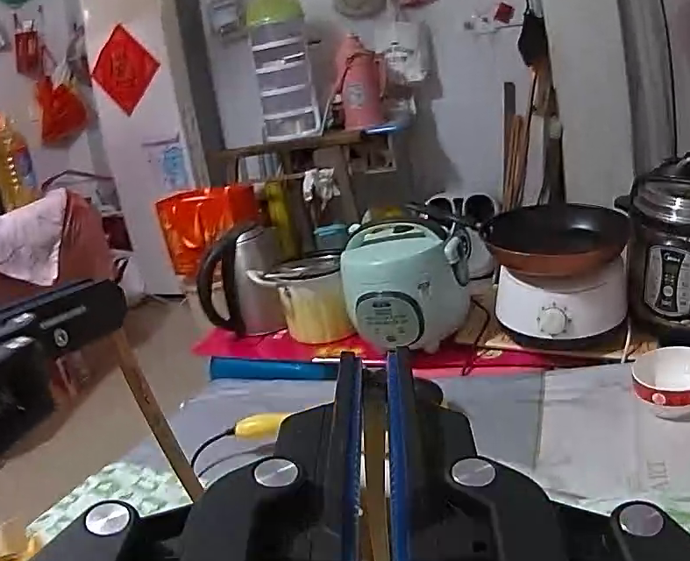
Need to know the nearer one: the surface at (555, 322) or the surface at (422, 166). The surface at (555, 322)
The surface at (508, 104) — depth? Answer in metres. 2.19 m
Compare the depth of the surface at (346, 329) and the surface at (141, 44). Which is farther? The surface at (141, 44)
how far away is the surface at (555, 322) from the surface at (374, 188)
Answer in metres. 1.50 m
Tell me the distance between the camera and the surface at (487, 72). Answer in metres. 2.16 m
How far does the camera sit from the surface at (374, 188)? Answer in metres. 2.20 m
